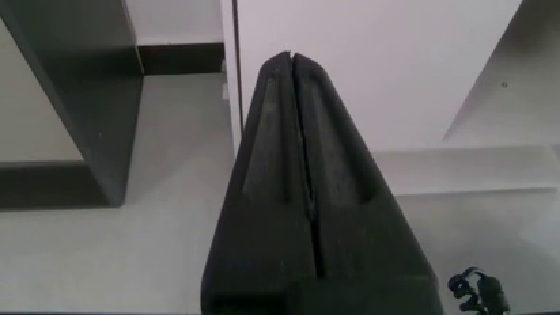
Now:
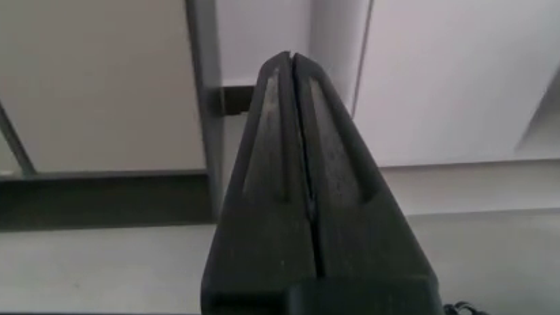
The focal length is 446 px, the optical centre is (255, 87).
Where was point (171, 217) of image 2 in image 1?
[65, 201]
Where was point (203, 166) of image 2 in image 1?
[79, 157]
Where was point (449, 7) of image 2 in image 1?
out of view
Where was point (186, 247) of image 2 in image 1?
[84, 232]
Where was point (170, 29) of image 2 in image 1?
out of view
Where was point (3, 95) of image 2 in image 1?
out of view
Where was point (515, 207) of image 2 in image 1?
[445, 190]
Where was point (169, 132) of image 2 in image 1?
[25, 126]
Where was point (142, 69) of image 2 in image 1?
out of view
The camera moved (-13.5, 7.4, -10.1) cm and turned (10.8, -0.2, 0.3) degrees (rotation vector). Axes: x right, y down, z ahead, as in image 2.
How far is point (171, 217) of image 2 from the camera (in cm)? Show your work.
Match in image 1: (65, 201)
Lens distortion: small
Without the rotation = (65, 201) rotated by (-10.8, 0.2, -0.3) degrees = (54, 297)
Shift in x = 54 - 171 = -117 px
Pixels from centre = 54 - 255 = -201 px
Depth = (focal length * move right - pixels from centre * move ahead) / shift = (446 * (-13.5) - (-201) * (-10.1)) / (-117) = (-6021 - 2030.1) / (-117) = -8051.1 / (-117) = 68.8 cm
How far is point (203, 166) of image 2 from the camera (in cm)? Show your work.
Match in image 1: (79, 157)
Lens distortion: small
Without the rotation = (79, 157) rotated by (-10.8, 0.2, -0.3) degrees = (73, 248)
Shift in x = 73 - 203 = -130 px
Pixels from centre = 73 - 255 = -182 px
Depth = (focal length * move right - pixels from centre * move ahead) / shift = (446 * (-13.5) - (-182) * (-10.1)) / (-130) = (-6021 - 1838.2) / (-130) = -7859.2 / (-130) = 60.5 cm
